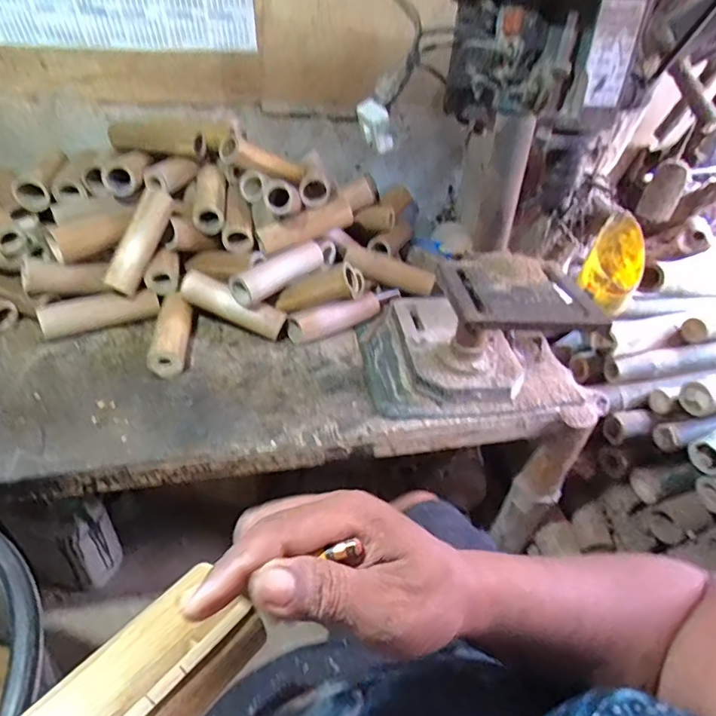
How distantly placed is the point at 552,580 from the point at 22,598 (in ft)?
1.682

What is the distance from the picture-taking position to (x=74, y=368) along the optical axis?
30.72 inches

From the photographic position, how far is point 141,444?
0.671m

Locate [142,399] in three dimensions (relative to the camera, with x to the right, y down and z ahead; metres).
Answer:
(-0.320, 0.061, 0.745)

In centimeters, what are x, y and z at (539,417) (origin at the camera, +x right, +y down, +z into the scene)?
(28.0, 9.1, 77.5)

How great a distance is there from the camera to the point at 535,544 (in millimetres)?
1036

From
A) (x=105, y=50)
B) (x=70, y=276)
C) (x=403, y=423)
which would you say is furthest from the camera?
(x=105, y=50)

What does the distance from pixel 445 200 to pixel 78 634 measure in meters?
1.221

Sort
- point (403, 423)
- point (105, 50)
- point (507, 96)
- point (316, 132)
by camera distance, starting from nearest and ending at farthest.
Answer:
point (507, 96), point (403, 423), point (105, 50), point (316, 132)

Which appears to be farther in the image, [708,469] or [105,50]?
[105,50]

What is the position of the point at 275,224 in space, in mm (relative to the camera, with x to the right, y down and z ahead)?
(-148, -238, 897)

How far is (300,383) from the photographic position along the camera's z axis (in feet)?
2.621

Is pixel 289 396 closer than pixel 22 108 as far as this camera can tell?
Yes

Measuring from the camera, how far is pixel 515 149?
60.1 cm

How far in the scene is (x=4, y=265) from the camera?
858 mm

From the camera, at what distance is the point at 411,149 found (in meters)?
1.186

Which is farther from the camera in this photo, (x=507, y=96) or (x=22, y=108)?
(x=22, y=108)

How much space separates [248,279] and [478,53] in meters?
0.457

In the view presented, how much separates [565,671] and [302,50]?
106.7 cm

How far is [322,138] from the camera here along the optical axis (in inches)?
44.38

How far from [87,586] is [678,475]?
115.0cm

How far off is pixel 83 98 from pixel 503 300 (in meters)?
0.965

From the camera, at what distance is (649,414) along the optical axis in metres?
0.920
